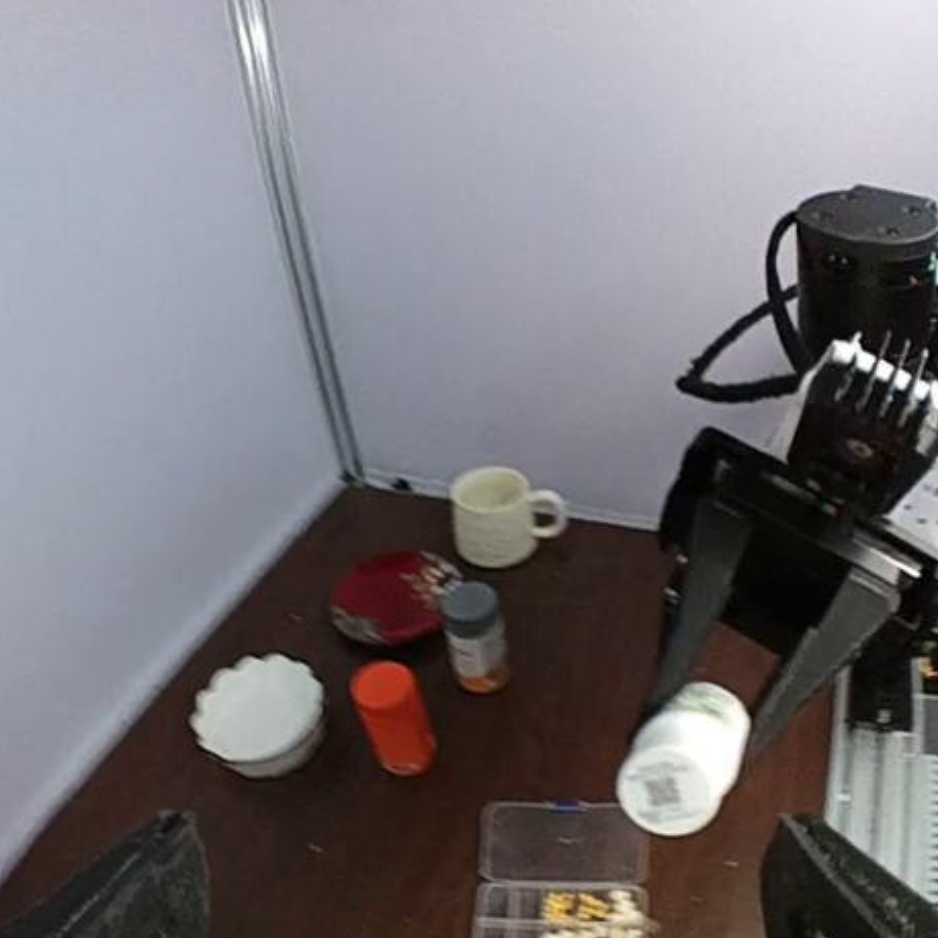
Is more or less of the white bowl @ (259, 719) found on the photo's left half than on its right half? Answer: more
Reading the image from its top edge downward, does the cream mug come after the orange bottle @ (386, 691)? Answer: no
Suppose the white bowl @ (259, 719) gets bumped rightward in the photo. Does that move it toward the centre? Answer: yes
